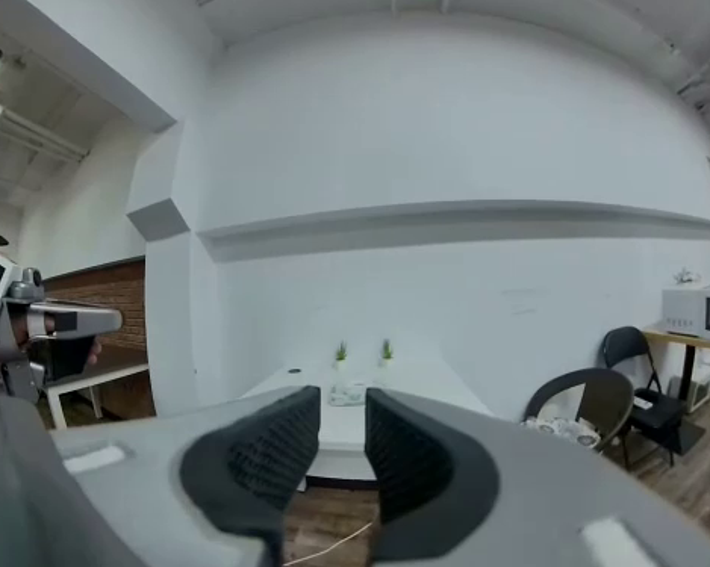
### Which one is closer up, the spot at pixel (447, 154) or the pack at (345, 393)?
The pack at (345, 393), by the look of it.

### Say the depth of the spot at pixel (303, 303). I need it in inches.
Somewhere near 45.6 inches.

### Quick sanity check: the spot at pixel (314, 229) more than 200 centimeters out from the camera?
No

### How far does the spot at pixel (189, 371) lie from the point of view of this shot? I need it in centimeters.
The spot at pixel (189, 371) sits about 100.7 centimeters away.

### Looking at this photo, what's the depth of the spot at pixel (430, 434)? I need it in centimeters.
Estimated at 6.7 centimeters.

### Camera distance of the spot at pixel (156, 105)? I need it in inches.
31.1 inches.

